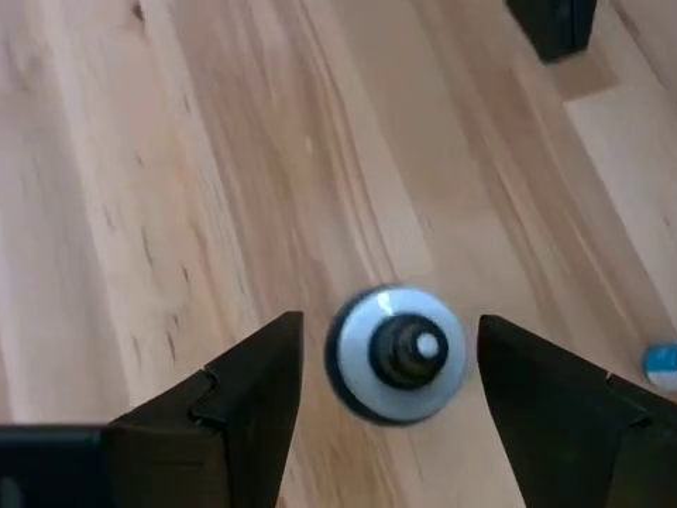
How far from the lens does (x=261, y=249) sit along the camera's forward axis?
19.6 cm

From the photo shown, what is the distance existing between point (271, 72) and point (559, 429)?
19.8 cm

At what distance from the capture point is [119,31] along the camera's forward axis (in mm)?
223

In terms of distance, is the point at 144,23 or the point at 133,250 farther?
the point at 144,23

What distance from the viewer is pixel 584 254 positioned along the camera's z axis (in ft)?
0.64

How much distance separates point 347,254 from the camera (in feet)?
0.64

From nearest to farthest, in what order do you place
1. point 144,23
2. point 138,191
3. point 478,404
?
point 478,404
point 138,191
point 144,23

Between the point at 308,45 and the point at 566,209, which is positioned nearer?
the point at 566,209

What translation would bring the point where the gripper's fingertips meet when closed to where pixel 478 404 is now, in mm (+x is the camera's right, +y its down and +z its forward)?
(41, 40, 70)

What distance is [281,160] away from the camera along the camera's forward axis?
206mm

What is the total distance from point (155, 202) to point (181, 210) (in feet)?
0.04

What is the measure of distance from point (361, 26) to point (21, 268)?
0.19 m

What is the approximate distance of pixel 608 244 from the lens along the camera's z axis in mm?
195

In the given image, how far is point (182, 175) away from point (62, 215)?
0.174 ft

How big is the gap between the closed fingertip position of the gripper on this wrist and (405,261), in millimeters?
88

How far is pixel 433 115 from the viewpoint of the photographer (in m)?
0.21

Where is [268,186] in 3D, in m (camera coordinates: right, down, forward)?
(-0.030, -0.029, 0.203)

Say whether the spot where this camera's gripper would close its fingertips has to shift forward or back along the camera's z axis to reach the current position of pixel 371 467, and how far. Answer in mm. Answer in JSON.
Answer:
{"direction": "forward", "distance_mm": 65}

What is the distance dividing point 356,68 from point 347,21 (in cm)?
2.6

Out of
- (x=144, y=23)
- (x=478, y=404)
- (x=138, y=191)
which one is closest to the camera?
(x=478, y=404)

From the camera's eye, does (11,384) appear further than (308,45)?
No

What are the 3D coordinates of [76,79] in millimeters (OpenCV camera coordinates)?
(-121, -81, 216)

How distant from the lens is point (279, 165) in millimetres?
206

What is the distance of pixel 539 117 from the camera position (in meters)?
0.21

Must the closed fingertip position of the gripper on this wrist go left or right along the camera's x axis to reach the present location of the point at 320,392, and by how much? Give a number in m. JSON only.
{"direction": "left", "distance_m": 0.022}

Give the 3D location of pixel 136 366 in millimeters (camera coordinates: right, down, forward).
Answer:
(-80, 45, 185)

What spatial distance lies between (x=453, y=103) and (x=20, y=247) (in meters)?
0.20
